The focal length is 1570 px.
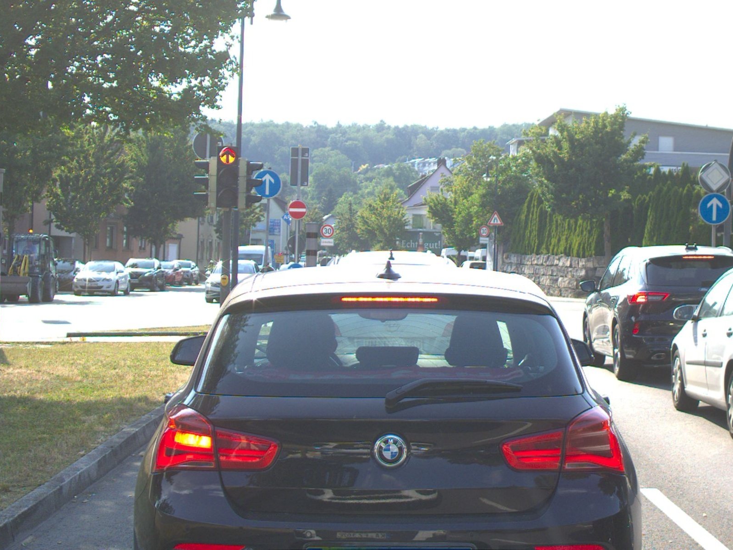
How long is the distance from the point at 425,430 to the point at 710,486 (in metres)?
5.84

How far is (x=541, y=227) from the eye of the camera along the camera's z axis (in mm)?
79633

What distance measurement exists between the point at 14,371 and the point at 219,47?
462cm

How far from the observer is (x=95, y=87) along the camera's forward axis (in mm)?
16110

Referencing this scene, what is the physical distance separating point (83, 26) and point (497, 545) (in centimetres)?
1162

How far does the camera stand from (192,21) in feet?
56.5

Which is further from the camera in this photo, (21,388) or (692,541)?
(21,388)

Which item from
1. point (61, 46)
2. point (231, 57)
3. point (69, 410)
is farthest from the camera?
point (231, 57)

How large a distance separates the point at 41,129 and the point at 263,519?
1162cm

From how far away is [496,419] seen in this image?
495cm

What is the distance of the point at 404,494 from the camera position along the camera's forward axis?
4.87m

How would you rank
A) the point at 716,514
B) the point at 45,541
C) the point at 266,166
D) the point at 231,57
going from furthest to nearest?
the point at 266,166, the point at 231,57, the point at 716,514, the point at 45,541

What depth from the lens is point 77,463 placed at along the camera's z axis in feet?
34.0

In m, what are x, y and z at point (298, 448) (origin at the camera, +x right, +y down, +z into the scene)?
(-0.21, 0.54, 4.88)

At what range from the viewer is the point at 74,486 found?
9.43 metres

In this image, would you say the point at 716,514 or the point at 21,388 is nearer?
the point at 716,514

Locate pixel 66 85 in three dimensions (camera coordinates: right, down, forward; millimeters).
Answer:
(-3226, -2031, 16931)

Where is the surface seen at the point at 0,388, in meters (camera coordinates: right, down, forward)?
(-3.70, 1.14, 15.92)

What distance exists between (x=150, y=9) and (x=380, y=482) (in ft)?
41.3

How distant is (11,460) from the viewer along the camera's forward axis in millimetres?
10361

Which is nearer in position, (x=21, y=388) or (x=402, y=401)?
(x=402, y=401)

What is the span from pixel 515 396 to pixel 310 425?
2.54 feet

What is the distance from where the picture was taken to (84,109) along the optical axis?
16.0m
